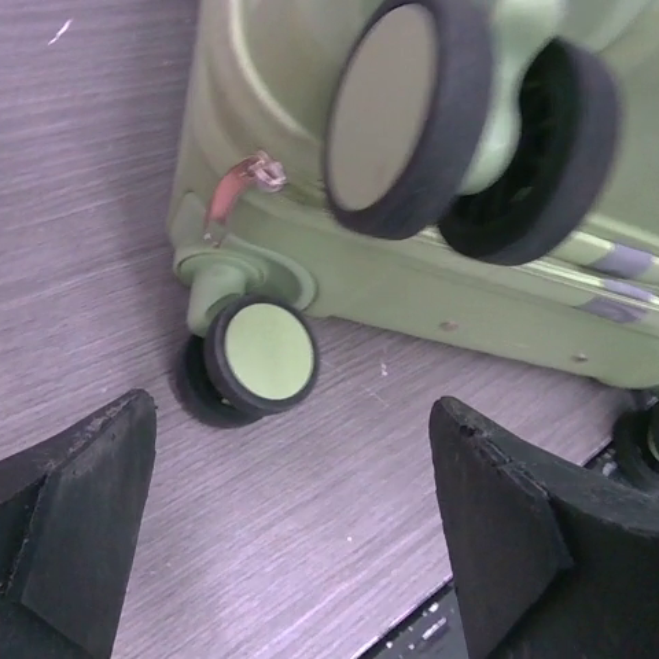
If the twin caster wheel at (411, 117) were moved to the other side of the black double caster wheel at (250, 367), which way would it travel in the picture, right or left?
Left

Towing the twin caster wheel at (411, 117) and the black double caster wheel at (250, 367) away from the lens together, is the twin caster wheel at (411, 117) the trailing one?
Yes

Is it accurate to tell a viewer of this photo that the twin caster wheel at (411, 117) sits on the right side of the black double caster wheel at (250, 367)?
Yes

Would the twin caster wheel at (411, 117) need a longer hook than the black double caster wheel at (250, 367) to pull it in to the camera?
No

